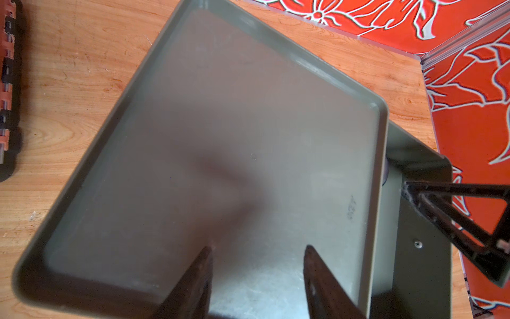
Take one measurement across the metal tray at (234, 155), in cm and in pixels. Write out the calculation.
Real size ≈ 20.9 cm
Opposite edges: (87, 150), (381, 179)
Size in pixels = √((381 - 87)² + (179 - 150)²) = 295 px
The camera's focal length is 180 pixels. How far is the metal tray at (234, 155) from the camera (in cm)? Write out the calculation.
Distance = focal length × real size / size in pixels = 180 × 20.9 / 295 = 12.8 cm
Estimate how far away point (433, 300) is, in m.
0.187
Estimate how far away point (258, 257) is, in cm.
11.8
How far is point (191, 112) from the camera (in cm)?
12.2
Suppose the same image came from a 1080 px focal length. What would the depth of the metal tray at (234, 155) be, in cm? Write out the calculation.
Distance = focal length × real size / size in pixels = 1080 × 20.9 / 295 = 76.5 cm
